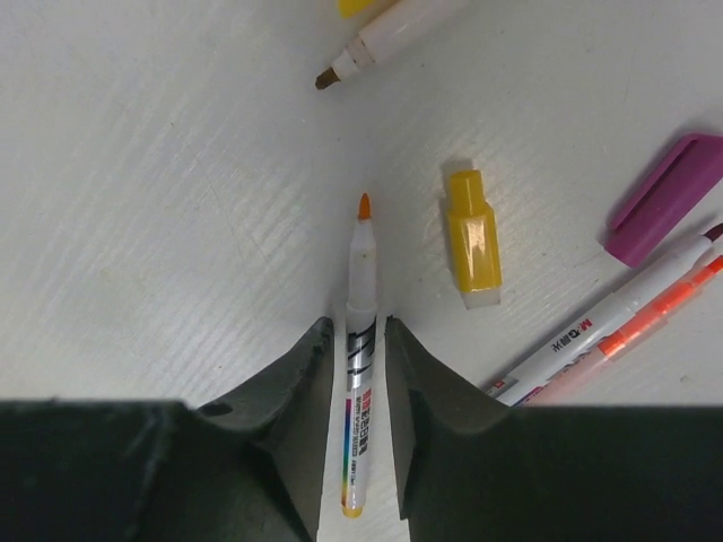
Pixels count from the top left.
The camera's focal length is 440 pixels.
> Check: pixel (23, 107) nearer than 30 centimetres to camera? (Y/N)
Y.
> what is distance between pixel (507, 87) and pixel (206, 189)
Round it.
9 centimetres.
> Does pixel (240, 447) appear deeper in the image than pixel (507, 87)? (Y/N)
N.
